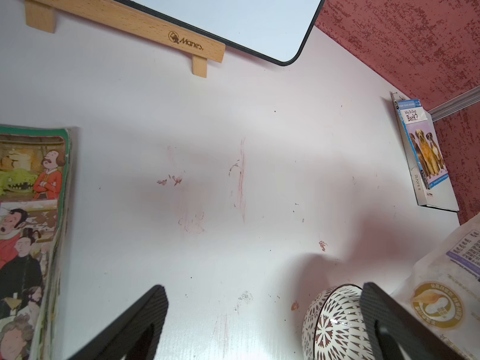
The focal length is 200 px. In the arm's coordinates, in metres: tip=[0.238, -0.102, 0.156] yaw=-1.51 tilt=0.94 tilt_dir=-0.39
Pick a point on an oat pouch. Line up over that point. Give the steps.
Oat pouch: pixel (477, 280)
Where the gripper would land: (193, 273)
Error right in the image ≈ 0.228 m
Error up in the image ≈ -0.006 m
Image right, in the arm's axes = (cos(yaw), sin(yaw)) = (cos(-1.51), sin(-1.51)) = (0.061, -0.998)
Image up, in the arm's axes = (-sin(yaw), cos(yaw)) = (0.998, 0.061)
Move = error right × image right + error up × image up = 0.228 × (0.061, -0.998) + (-0.006) × (0.998, 0.061) = (0.008, -0.228) m
Goal = tip + move = (0.238, -0.102) + (0.008, -0.228) = (0.246, -0.330) m
Distance to move = √(0.008² + (-0.228)²) = 0.228 m
Already lined up (within 0.02 m)? 0.228 ≥ 0.02, so no
